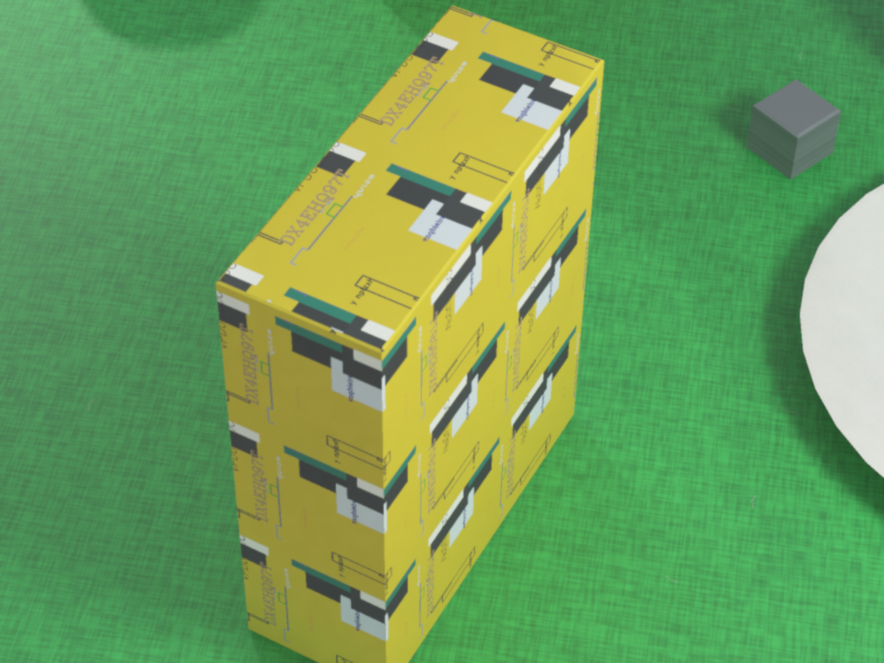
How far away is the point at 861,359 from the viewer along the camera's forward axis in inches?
37.46

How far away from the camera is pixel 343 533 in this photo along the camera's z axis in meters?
0.787

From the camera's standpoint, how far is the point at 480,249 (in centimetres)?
75.1

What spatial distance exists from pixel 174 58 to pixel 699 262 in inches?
11.19

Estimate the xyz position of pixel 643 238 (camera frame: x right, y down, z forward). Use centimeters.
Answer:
(9.2, -4.3, 101.6)

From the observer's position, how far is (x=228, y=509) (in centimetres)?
91.0

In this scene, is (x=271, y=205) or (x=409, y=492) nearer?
(x=409, y=492)

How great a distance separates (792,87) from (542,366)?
24.6 cm

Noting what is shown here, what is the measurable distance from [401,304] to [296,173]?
13.29 inches

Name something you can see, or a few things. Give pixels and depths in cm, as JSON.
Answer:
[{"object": "box", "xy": [410, 339], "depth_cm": 72.2}]

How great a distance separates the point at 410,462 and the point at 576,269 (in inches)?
5.32

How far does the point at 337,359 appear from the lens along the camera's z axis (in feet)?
2.352

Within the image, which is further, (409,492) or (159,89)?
(159,89)

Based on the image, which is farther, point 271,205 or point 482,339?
point 271,205

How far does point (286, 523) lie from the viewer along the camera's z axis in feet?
2.630

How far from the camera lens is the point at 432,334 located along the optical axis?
0.740 meters

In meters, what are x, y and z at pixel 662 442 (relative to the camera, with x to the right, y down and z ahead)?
(0.093, 0.047, 0.936)

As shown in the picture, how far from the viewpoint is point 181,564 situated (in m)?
0.892
